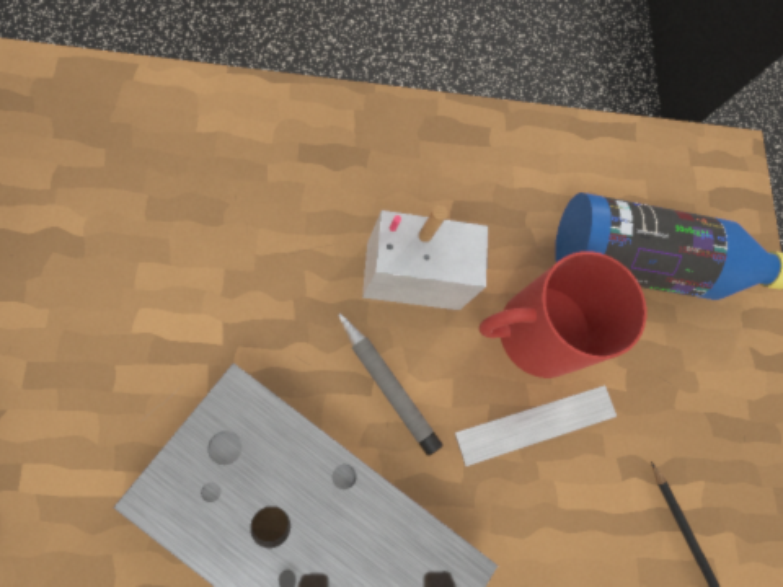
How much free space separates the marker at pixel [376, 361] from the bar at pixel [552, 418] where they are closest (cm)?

1.4

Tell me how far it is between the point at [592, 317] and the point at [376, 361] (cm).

17.8

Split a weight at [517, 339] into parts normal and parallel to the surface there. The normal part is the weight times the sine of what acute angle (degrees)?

0

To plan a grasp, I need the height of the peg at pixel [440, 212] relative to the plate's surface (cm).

4.2

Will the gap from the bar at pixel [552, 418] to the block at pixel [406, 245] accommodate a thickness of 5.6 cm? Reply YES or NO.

YES.

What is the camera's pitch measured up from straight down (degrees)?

20

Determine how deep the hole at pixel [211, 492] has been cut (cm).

0.8

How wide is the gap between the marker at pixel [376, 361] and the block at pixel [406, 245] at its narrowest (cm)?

2.3

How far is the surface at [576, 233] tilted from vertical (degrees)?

0

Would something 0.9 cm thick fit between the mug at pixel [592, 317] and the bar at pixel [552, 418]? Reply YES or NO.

YES.

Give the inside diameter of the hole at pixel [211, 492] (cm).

1.2

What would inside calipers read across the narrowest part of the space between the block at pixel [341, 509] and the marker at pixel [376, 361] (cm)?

3.7

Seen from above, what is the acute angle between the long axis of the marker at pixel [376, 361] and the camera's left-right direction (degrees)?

54

